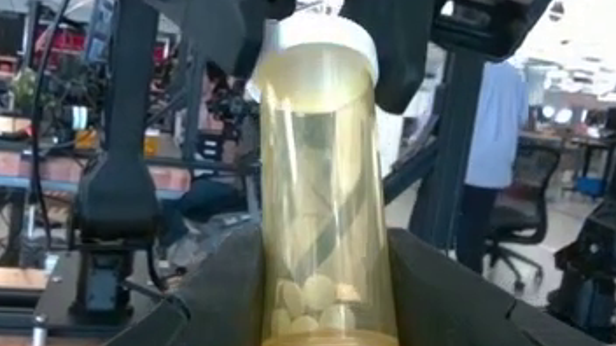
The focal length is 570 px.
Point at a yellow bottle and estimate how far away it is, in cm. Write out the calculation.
Position in the image: (319, 215)
Edges: (261, 191), (381, 188)
Apparent size = √((381 - 261)² + (191 - 188)²) = 120 px
True size ≈ 2.2 cm
Depth = focal length × true size / apparent size = 570 × 2.2 / 120 = 10.4 cm
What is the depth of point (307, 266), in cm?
9.2
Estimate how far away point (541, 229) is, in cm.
375.4
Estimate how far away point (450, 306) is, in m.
0.073
